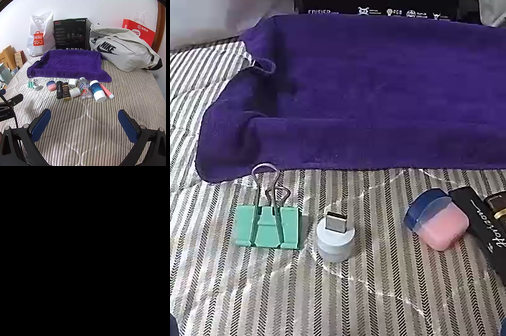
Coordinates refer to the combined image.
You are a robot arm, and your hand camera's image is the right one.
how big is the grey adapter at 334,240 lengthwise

3.2cm.

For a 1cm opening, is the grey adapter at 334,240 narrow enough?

Nope.

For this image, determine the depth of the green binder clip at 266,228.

24.3cm.

